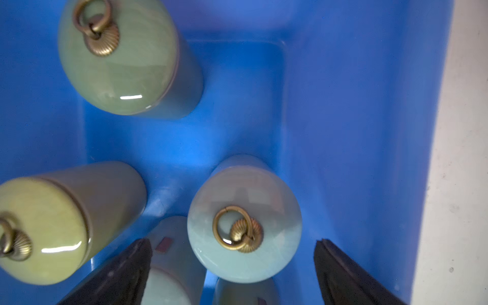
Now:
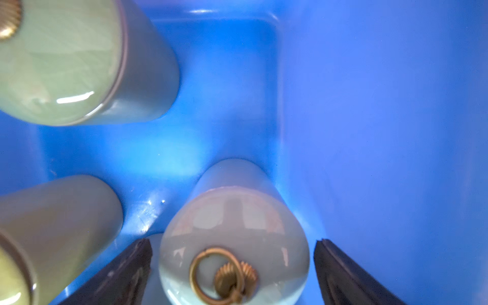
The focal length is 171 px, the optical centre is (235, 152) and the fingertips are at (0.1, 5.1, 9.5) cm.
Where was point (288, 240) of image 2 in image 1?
[286, 205]
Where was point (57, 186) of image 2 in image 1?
[101, 167]
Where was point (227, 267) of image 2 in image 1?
[241, 222]
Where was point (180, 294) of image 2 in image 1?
[203, 244]
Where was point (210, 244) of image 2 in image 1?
[229, 204]
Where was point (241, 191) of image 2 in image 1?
[253, 169]
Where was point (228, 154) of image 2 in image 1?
[238, 150]
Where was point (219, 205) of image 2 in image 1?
[236, 178]
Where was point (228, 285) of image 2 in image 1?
[241, 234]
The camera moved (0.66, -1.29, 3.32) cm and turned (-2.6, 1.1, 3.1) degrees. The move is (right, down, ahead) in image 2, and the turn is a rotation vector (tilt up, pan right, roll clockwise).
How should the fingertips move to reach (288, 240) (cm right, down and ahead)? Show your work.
Same point in image 1: (286, 205)
Lens distortion: small
With the camera's turn undone = (286, 205) rotated by (2.6, -1.1, -3.1) degrees = (284, 194)
Disparity in y = 194 - 240 = -46 px
Pixels from centre = 194 - 152 = 42 px
Depth = (focal length × move down - pixels from centre × move ahead) / disparity = (171 × (-1.29) - 42 × 3.32) / (-46) = (-220.59 - 139.44) / (-46) = -360.03 / (-46) = 7.8 cm
Right of the camera ≈ 2.4 cm
Down from the camera ≈ 3.8 cm
Offset = (right, down, depth) - fingertips = (2.4, 3.8, 7.8) - (0.1, 5.1, 9.5) = (2.3, -1.3, -1.7) cm
Is that point where the fingertips would close? no
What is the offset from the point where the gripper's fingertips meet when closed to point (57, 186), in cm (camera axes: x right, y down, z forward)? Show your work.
Same point in image 1: (101, 167)
Lens distortion: small
With the camera's turn undone = (101, 167) rotated by (2.6, -1.1, -3.1) degrees = (97, 167)
Disparity in x = 97 - 57 = 40 px
Pixels from centre = 97 - 235 = -138 px
Depth = (focal length × move right - pixels from centre × move ahead) / disparity = (171 × 0.66 - (-138) × 3.32) / 40 = (112.86 - (-458.16)) / 40 = 571.02 / 40 = 14.3 cm
Right of the camera ≈ -15.0 cm
Down from the camera ≈ 2.7 cm
Offset = (right, down, depth) - fingertips = (-15.0, 2.7, 14.3) - (0.1, 5.1, 9.5) = (-15.1, -2.4, 4.8) cm
Is that point where the fingertips would close? no
